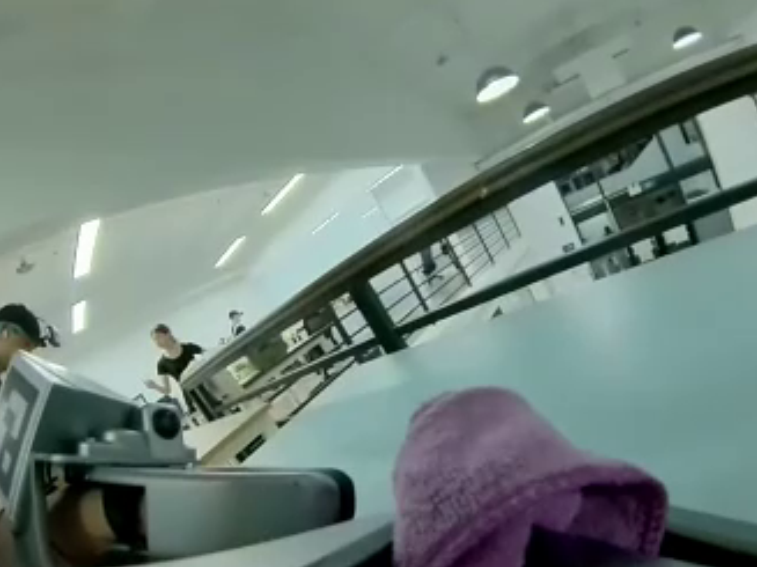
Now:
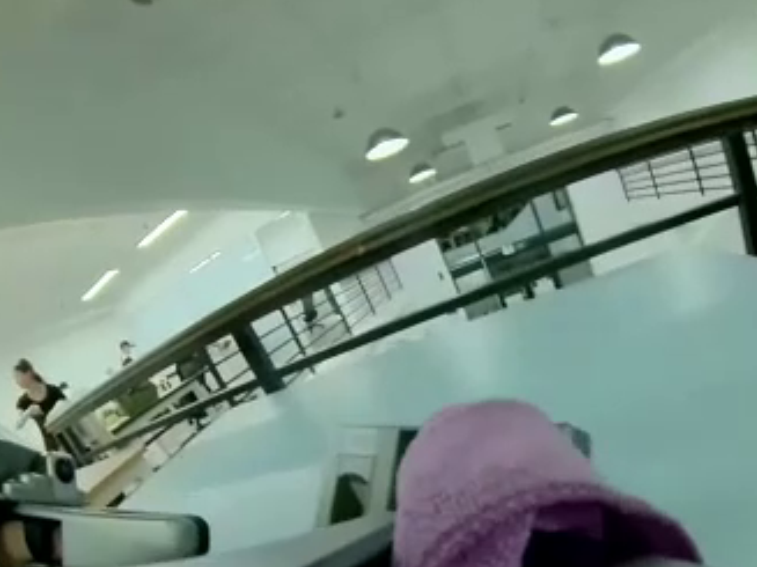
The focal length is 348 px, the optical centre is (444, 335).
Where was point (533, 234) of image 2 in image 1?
[662, 172]
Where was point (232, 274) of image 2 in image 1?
[352, 232]
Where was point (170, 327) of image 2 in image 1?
[291, 287]
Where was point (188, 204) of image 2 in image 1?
[301, 168]
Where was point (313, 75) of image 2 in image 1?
[409, 22]
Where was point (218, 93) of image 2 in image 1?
[316, 56]
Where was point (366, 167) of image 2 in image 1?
[478, 110]
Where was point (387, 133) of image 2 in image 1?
[497, 71]
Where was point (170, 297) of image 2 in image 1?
[296, 257]
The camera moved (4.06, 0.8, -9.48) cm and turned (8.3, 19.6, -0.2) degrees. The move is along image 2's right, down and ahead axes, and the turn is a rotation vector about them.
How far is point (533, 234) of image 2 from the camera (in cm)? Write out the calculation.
Same point in image 1: (662, 172)
Lens distortion: too large to triangulate
Depth by eye ≈ 712.8 cm
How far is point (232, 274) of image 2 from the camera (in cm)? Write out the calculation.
Same point in image 1: (352, 232)
Lens distortion: too large to triangulate
Depth by eye ≈ 511.0 cm
